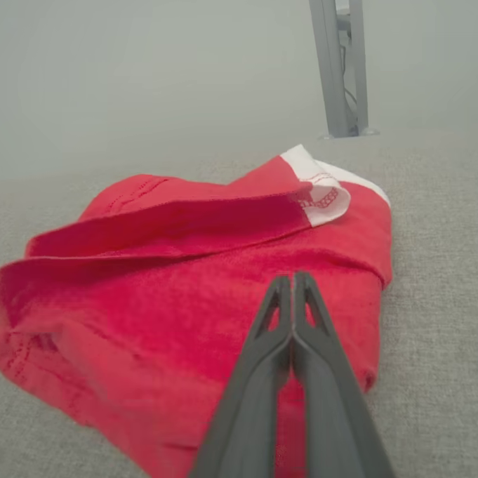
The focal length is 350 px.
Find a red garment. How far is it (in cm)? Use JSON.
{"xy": [126, 301], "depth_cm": 13.2}
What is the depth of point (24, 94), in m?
0.668
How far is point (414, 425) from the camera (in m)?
0.120
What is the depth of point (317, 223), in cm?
15.4
